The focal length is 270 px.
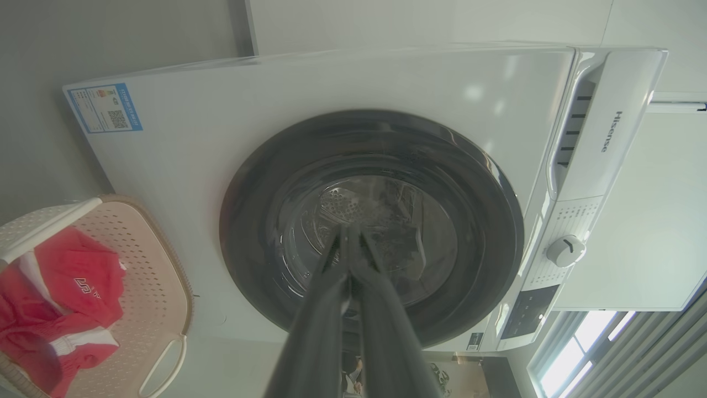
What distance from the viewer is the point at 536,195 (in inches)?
16.12

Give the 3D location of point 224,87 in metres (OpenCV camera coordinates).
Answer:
(-0.174, -0.168, 0.359)

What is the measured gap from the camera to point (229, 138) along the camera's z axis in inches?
15.48

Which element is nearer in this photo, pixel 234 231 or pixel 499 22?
pixel 234 231

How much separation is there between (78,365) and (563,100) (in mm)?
698

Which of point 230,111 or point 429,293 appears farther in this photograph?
point 429,293

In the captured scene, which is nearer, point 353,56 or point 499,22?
point 353,56

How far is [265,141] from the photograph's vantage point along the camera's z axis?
14.41 inches

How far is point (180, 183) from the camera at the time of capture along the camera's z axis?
443 millimetres

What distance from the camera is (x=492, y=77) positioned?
32.8 cm

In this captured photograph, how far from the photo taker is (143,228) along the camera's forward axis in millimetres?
421

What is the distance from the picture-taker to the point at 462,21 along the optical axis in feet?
2.47

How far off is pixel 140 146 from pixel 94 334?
0.28 m

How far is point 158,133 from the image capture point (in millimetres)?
403

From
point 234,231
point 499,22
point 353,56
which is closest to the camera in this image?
point 353,56

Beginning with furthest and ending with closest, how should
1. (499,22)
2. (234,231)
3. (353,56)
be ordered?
(499,22) → (234,231) → (353,56)

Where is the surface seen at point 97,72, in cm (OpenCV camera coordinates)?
(-46.4, -25.4, 46.5)

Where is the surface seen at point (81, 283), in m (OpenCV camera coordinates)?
(-0.388, 0.101, 0.369)

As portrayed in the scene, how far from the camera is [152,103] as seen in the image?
1.248 feet

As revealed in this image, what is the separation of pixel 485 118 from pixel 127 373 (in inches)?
25.98

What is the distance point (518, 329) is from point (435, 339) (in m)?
0.21

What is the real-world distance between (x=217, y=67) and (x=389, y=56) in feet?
0.73

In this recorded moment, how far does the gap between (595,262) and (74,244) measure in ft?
2.93
